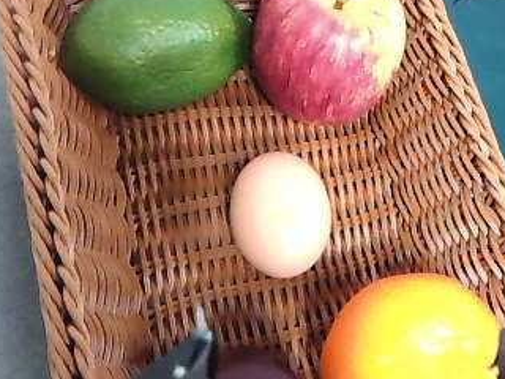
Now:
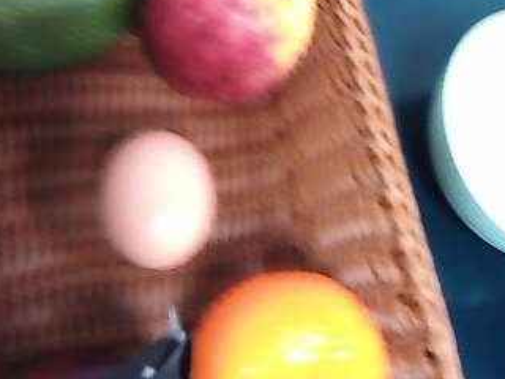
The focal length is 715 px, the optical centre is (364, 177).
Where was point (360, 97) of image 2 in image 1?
[457, 104]
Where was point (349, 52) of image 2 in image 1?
[442, 64]
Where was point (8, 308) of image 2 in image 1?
[154, 324]
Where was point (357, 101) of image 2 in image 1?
[454, 109]
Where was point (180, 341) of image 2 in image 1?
on the gripper
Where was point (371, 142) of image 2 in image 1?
[471, 146]
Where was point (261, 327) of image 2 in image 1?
[388, 322]
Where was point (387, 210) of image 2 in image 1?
[494, 209]
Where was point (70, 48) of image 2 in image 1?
[191, 82]
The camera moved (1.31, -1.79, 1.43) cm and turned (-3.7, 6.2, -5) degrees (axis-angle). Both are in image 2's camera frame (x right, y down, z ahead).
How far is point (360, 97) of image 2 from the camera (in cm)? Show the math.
Match in image 1: (457, 104)
Lens distortion: small
Corrected for the turn = (457, 104) rotated by (3.7, -6.2, 5) degrees = (388, 63)
Shift in y = 63 - 97 = -34 px
Pixels from centre = 63 - 177 = -114 px
Depth = (focal length * move down - pixels from centre * move ahead) / shift = (715 * (-1.79) - (-114) * 1.43) / (-34) = (-1279.85 - (-163.02)) / (-34) = -1116.83 / (-34) = 32.8 cm
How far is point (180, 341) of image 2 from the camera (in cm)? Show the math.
Match in image 1: it moves with the camera, so can't triangulate
Depth: about 12.1 cm
